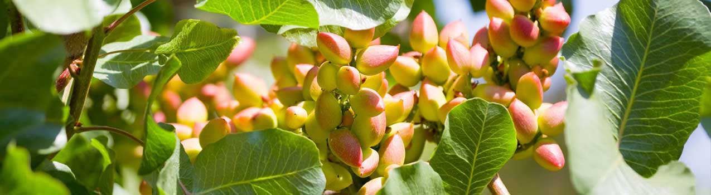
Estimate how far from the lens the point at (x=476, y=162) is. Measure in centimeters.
50.2 centimeters.

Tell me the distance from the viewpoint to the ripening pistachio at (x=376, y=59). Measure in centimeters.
49.5 centimeters.

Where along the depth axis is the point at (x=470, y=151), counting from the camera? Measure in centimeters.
50.0 centimeters.

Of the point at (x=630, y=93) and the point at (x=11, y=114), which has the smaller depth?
The point at (x=11, y=114).

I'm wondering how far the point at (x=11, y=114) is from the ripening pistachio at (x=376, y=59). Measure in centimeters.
17.3 centimeters.

